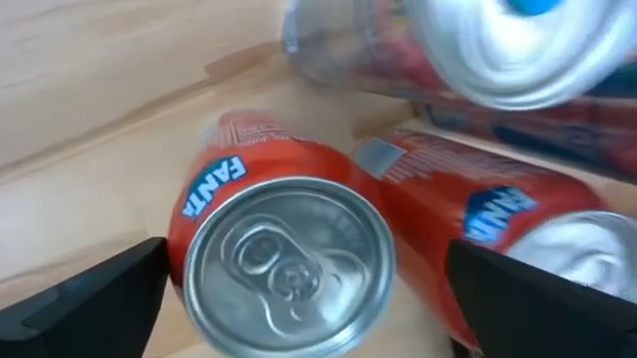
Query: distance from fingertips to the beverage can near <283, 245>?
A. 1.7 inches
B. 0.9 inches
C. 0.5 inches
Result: B
